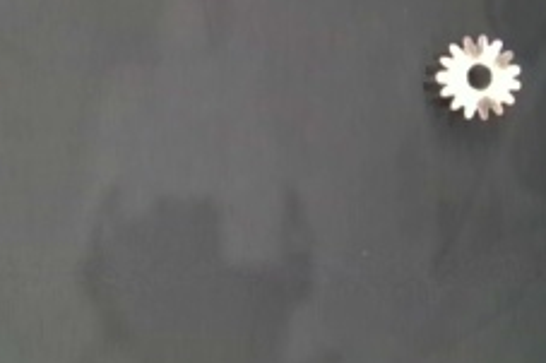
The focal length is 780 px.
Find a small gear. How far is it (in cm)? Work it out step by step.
Position in the image: (479, 73)
Edges: (436, 78), (518, 78)
Size in the image = 518 - 436 = 82 px
Real size ≈ 4.9 cm
Depth = focal length × real size / size in the image = 780 × 4.9 / 82 = 46.6 cm
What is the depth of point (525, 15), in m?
0.500
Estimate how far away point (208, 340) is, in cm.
47.1
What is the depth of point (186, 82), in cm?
48.4
